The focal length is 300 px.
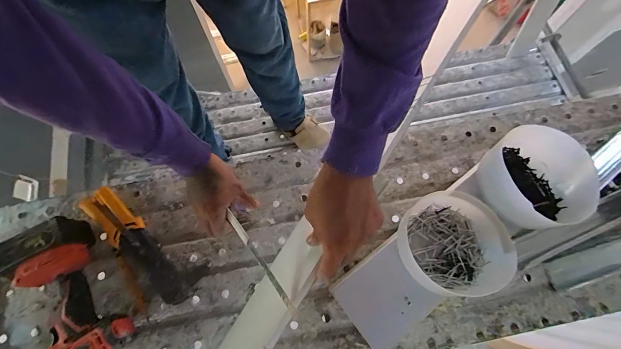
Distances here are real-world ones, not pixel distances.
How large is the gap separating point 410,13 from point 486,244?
384mm

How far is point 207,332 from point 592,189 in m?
0.635

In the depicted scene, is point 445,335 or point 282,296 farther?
point 445,335

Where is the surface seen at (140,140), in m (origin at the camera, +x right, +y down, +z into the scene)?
(-0.216, -0.043, 0.382)

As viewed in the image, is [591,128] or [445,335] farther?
[591,128]

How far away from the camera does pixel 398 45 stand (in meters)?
0.271

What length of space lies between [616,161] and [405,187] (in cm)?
39.4

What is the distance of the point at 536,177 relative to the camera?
0.527m

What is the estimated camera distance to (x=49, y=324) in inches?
19.56

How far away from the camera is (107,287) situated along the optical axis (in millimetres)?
514

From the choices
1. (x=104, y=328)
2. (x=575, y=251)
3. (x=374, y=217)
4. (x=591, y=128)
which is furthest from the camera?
(x=591, y=128)

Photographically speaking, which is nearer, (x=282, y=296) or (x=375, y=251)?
(x=282, y=296)

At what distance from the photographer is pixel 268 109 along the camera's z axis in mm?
905

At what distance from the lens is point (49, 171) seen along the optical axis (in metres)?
1.345

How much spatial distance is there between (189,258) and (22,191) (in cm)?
116.7

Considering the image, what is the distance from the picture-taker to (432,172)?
0.567 meters

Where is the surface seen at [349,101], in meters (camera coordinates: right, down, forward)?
(0.040, -0.074, 0.304)

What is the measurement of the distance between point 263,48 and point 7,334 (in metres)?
0.686

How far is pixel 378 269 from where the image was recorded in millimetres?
503

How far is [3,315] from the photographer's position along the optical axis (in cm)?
49.7

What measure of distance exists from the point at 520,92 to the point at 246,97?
1.007 m

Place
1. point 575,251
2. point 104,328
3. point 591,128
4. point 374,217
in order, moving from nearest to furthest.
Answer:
point 374,217
point 104,328
point 575,251
point 591,128

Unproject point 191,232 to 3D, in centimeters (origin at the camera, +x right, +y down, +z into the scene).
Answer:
(-21.6, 10.6, 54.6)
